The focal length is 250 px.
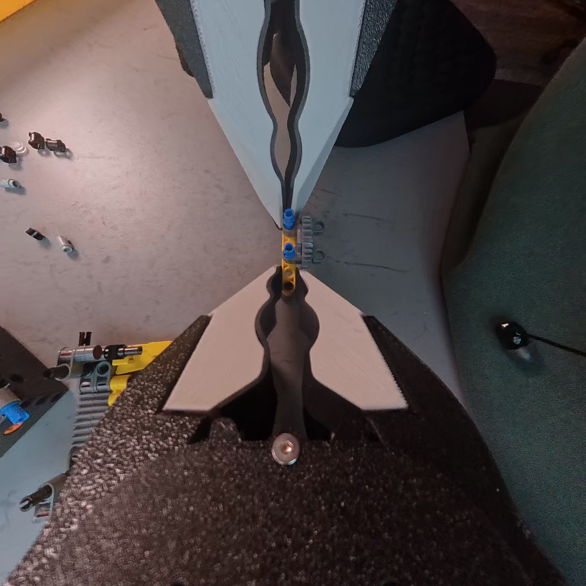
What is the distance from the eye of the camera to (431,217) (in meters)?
0.18

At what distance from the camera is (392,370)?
0.07m

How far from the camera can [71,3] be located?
20.2 centimetres

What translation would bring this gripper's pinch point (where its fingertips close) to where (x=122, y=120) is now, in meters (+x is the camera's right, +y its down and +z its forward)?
(-0.125, -0.112, 0.027)

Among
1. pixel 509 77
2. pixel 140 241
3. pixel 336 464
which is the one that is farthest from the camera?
pixel 509 77

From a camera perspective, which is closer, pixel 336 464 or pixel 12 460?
pixel 336 464

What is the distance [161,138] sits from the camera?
0.18 metres

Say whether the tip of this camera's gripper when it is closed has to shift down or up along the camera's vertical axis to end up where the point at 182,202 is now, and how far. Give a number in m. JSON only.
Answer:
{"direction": "up", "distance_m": 0.047}

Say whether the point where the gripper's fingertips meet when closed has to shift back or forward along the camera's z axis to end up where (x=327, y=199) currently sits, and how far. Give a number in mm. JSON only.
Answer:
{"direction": "forward", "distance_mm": 26}

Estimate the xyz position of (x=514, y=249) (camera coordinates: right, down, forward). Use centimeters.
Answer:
(11.8, -2.3, 13.2)

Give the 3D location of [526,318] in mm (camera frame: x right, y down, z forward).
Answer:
(122, 13, 128)

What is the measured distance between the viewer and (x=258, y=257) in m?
0.16

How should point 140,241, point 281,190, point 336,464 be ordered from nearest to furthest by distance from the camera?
point 336,464, point 281,190, point 140,241

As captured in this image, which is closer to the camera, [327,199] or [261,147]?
[261,147]

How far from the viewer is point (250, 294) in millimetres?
108

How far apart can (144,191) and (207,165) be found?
0.153ft

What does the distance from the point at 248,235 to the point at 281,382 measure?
0.319 feet

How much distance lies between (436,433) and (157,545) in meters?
0.06

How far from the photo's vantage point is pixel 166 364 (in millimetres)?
75

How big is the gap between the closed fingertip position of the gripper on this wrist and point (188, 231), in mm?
75

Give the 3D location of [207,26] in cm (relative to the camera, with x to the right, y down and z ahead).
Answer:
(-2.9, -9.1, 8.3)

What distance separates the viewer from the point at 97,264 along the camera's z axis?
152 millimetres

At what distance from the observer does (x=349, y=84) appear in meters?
0.10

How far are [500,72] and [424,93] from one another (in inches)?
68.29

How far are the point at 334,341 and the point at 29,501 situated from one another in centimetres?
13.3

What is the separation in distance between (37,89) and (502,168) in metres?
0.32
